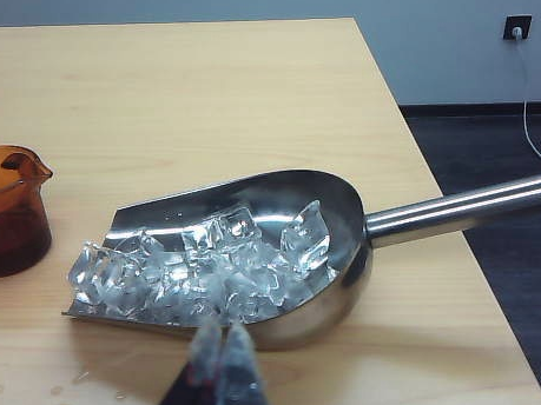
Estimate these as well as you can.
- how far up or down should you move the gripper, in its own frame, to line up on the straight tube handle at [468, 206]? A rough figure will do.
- down by 9 cm
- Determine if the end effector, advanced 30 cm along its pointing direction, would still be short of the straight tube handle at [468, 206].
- no
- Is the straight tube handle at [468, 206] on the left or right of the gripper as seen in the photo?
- right
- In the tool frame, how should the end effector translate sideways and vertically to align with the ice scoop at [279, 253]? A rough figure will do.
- right by 1 cm, then down by 13 cm
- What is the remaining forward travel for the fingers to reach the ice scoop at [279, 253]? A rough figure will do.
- about 16 cm
